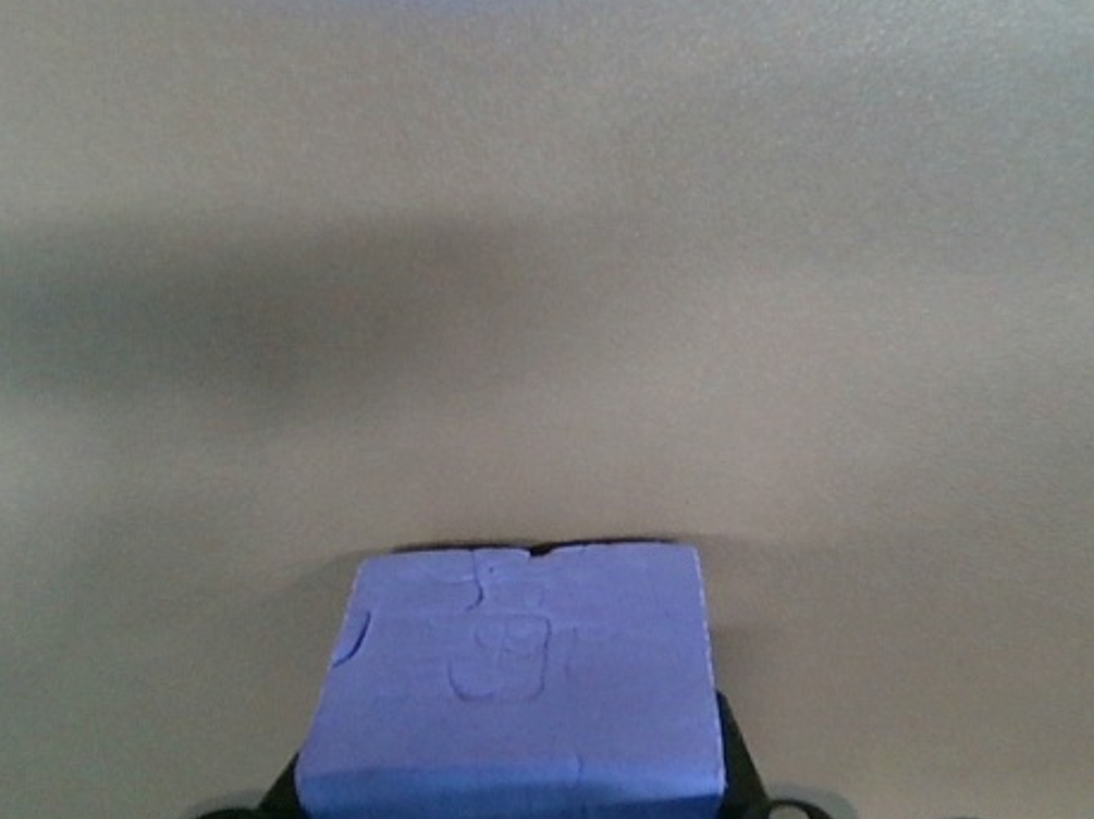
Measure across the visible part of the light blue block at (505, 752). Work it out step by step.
Physical size ≈ 5.5 cm
Edges: (302, 752), (720, 752)
Apparent size = 720 − 302 = 418 px
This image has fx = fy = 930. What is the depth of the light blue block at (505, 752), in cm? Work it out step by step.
Distance from the camera = focal length × physical size / apparent size = 930 × 5.5 / 418 = 12.2 cm
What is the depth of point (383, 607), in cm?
15.2
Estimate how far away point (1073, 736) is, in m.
0.189
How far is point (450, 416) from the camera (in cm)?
16.6
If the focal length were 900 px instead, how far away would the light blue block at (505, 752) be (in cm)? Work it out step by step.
Distance from the camera = focal length × physical size / apparent size = 900 × 5.5 / 418 = 11.8 cm
